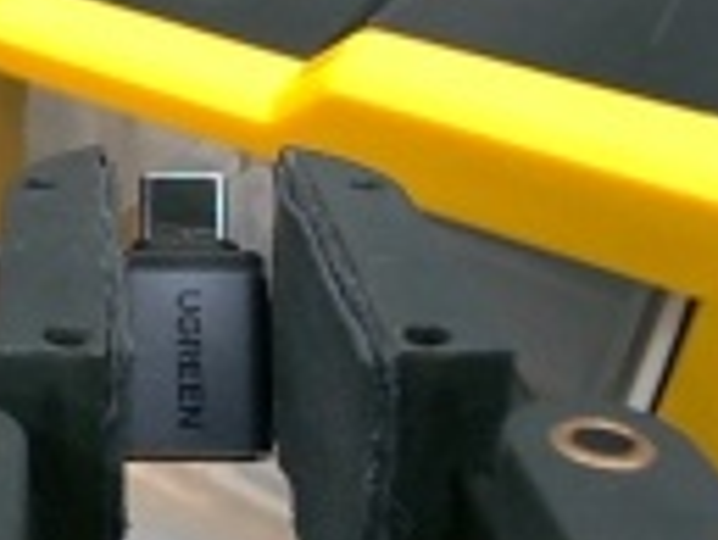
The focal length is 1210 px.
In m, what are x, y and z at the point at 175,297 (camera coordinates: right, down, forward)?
(-0.016, 0.002, 0.103)

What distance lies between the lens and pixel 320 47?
18.7 cm

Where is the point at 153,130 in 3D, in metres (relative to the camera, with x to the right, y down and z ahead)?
(-0.033, -0.022, 0.191)

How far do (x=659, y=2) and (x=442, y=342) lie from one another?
0.13 m

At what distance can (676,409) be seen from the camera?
0.570 ft

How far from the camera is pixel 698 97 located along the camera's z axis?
17.1 centimetres

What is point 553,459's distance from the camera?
75mm

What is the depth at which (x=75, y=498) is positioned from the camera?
0.08m

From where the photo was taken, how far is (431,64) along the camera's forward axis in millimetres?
170

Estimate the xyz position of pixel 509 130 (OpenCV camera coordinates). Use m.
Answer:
(0.018, -0.018, 0.162)

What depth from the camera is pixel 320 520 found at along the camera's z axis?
0.298 ft

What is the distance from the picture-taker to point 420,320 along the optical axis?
82 millimetres

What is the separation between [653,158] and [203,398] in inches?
3.03

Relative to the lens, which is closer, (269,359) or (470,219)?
(269,359)

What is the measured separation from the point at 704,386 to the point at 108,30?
9.7cm

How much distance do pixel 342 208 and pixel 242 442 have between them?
0.02 meters

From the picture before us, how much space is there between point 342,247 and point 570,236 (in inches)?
3.09

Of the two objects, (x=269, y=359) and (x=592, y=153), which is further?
(x=592, y=153)

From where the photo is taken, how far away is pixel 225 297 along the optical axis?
0.10 meters

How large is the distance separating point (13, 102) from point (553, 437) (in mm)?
148
